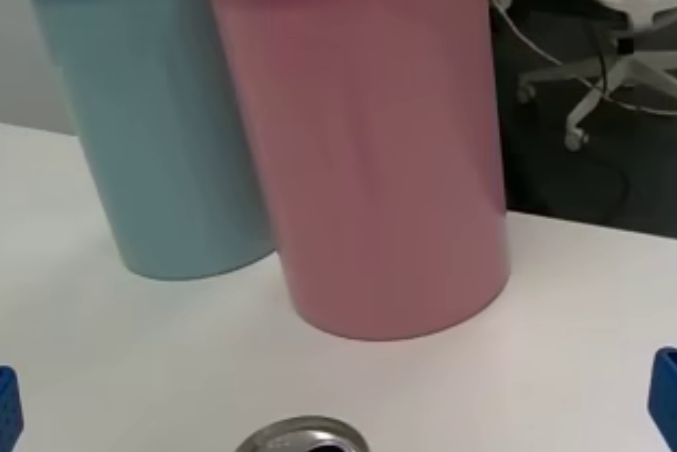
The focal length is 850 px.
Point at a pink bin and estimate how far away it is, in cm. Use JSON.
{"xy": [366, 89], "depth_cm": 43.9}
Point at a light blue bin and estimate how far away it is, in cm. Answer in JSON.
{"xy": [139, 57], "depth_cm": 53.8}
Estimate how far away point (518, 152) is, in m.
2.560
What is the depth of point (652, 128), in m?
2.542
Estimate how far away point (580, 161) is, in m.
2.439
